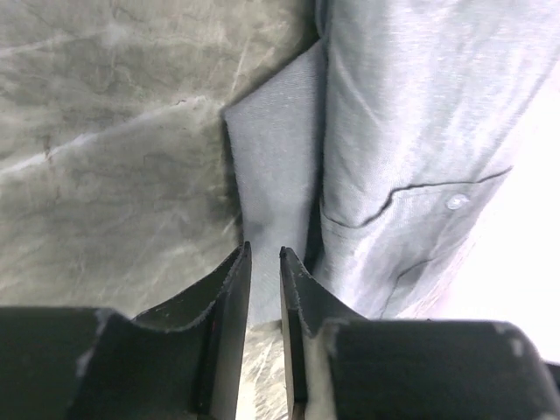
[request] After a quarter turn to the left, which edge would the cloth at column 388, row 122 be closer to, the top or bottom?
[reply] Top
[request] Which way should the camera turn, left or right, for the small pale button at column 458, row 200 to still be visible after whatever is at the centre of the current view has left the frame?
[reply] Right
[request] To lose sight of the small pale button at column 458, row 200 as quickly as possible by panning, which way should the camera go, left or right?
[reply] Left
